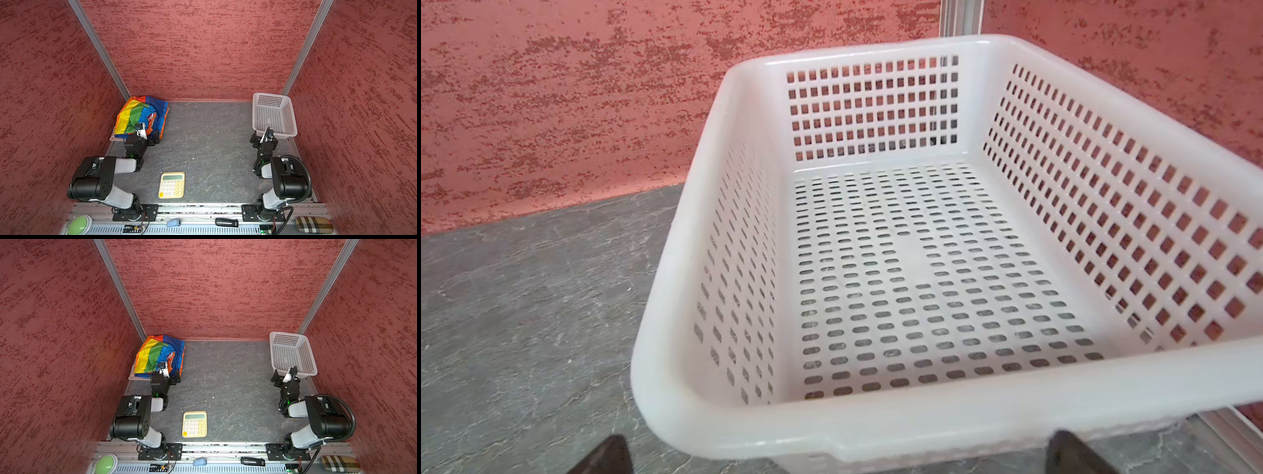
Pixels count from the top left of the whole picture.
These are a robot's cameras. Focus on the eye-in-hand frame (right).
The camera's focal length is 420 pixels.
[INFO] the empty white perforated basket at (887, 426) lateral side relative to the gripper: Right
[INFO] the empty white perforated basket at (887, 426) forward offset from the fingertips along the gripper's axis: 1.5 cm
